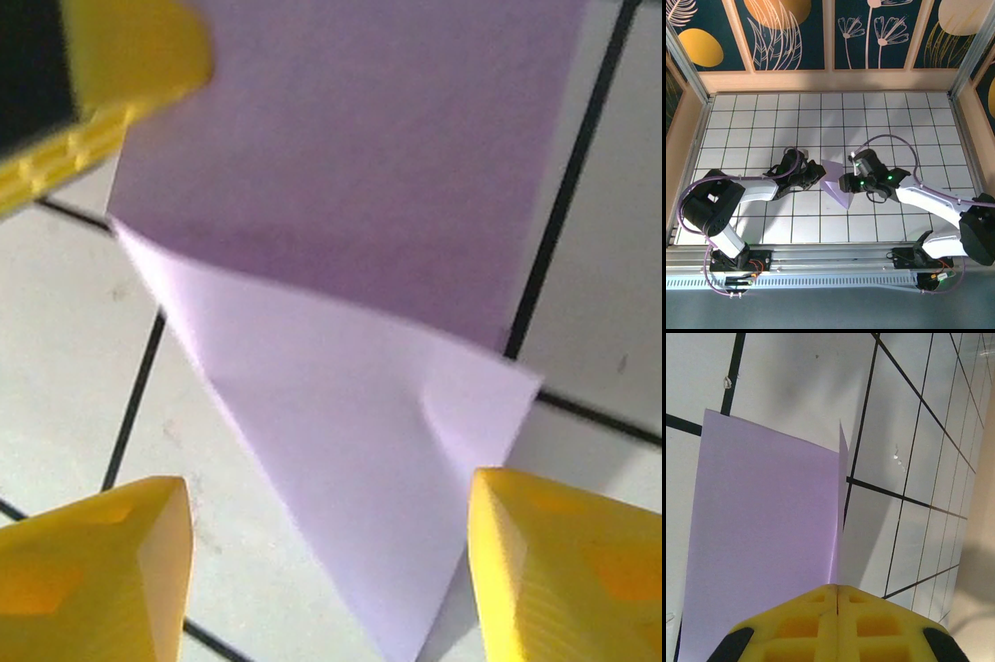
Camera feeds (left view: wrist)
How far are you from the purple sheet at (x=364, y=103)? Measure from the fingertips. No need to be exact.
Around 0.10 meters.
